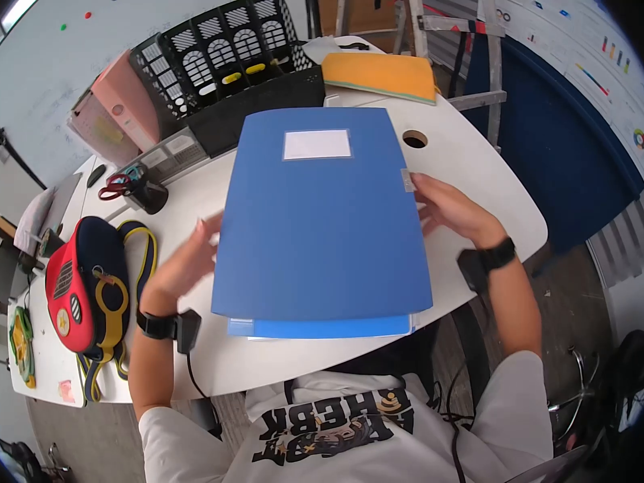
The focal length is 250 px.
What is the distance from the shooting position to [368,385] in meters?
0.346

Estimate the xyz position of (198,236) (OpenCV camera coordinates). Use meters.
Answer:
(-0.140, -0.005, 0.256)

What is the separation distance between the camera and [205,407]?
365 millimetres

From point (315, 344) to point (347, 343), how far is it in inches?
1.94

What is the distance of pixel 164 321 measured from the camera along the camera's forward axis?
0.916 ft

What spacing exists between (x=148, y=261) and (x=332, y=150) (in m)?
0.434

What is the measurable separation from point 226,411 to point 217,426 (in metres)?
0.804

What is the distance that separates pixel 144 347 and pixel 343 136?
41.2cm

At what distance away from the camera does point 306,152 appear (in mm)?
308

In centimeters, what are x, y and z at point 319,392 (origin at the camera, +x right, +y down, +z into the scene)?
(0.0, 24.9, 35.5)

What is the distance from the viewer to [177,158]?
49.2 cm

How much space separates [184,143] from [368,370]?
61.4cm

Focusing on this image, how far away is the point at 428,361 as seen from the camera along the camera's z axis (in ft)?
1.734

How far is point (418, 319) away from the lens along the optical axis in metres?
0.294

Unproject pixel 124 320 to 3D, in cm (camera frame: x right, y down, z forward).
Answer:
(-40.6, 16.9, 37.4)

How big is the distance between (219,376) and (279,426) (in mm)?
130

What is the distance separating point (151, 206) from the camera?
1.553 ft

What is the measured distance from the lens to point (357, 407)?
1.052ft
